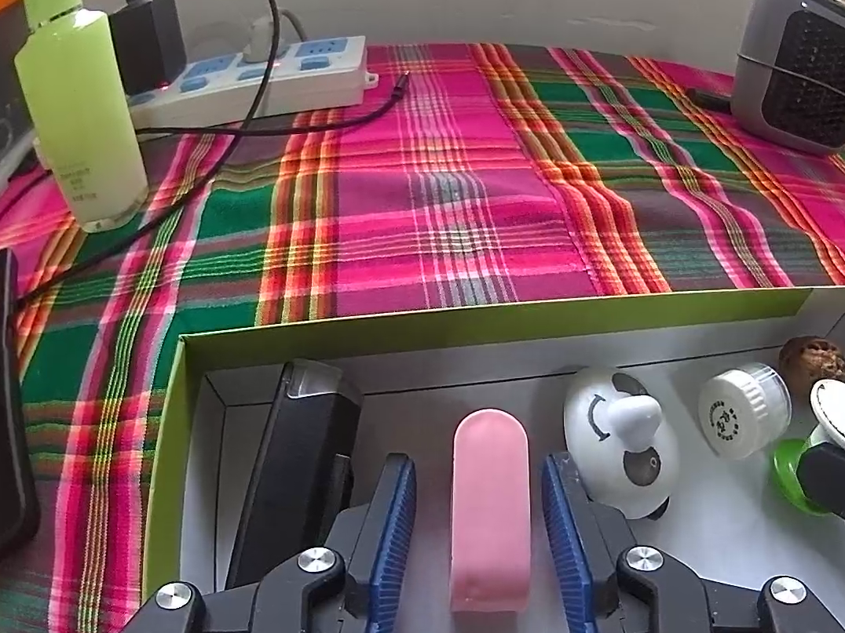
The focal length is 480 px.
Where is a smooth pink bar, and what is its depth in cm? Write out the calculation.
Location: (492, 449)
Edges: (451, 510), (529, 510)
Apparent size = 529 − 451 = 78 px
Actual size ≈ 1.7 cm
Distance from the camera = focal length × actual size / apparent size = 480 × 1.7 / 78 = 10.5 cm
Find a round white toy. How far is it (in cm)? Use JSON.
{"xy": [619, 439], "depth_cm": 11.8}
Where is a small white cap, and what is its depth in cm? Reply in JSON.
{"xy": [745, 404], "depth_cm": 12.3}
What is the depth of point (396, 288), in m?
0.172
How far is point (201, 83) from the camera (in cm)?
23.7
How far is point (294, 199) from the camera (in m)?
0.197
